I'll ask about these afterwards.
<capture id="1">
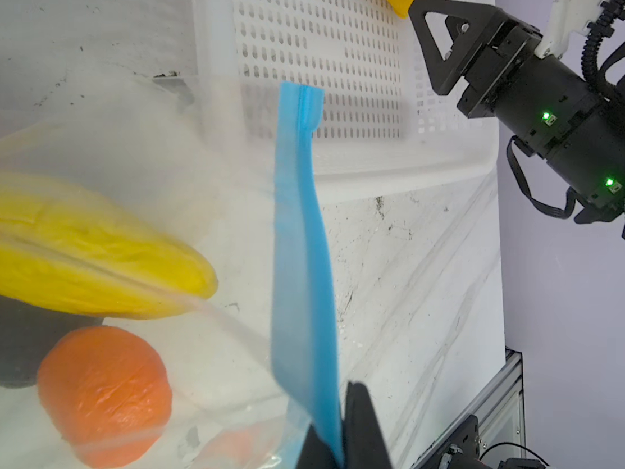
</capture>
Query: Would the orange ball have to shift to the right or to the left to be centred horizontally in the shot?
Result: Right
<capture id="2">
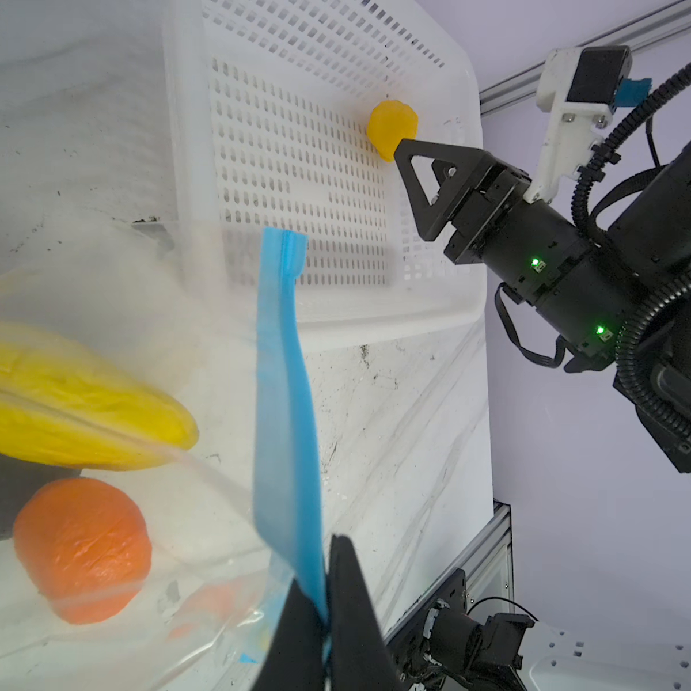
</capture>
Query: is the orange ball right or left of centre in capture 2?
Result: Left
